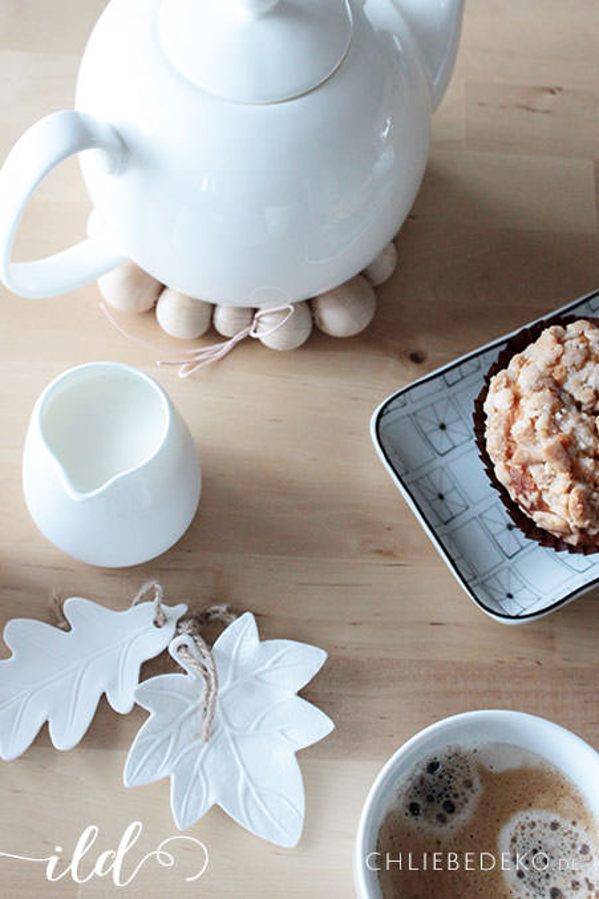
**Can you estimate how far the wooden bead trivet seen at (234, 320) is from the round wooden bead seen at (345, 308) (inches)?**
2.4 in

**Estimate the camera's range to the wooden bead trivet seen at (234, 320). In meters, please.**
0.857 m

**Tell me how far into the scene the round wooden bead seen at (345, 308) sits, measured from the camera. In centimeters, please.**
85.6 cm

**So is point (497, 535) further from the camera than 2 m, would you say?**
Nope

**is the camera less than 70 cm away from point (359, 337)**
Nope

